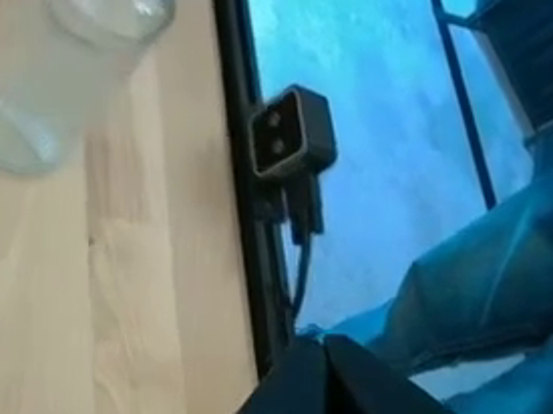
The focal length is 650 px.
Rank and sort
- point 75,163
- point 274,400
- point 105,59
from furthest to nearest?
point 75,163 > point 105,59 > point 274,400

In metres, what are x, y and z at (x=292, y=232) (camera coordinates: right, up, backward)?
(0.009, -0.015, -0.377)

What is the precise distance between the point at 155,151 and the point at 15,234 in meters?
0.10

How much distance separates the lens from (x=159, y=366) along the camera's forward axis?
31.5cm

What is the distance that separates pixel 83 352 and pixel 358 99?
6.006 ft

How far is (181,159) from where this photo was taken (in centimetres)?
37.7

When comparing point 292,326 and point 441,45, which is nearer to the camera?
point 292,326

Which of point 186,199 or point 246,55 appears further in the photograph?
point 246,55

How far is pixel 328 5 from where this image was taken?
7.079 feet

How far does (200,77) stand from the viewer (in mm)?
414

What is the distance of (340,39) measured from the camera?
211.7 centimetres

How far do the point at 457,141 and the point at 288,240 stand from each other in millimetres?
2059

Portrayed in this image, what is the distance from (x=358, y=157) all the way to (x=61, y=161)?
164.4 centimetres

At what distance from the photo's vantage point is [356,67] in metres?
2.11

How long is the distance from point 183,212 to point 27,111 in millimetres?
111

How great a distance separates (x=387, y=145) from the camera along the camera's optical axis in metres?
2.05

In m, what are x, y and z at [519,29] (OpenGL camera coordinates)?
(0.983, 0.718, -2.708)

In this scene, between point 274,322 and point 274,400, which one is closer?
point 274,400

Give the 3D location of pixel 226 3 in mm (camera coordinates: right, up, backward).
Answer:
(-35, 139, -454)

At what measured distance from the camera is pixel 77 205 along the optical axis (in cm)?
32.1

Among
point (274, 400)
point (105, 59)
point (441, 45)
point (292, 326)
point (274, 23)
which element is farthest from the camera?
point (441, 45)

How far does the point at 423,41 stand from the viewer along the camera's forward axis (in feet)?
8.18

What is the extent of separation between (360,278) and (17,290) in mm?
1480
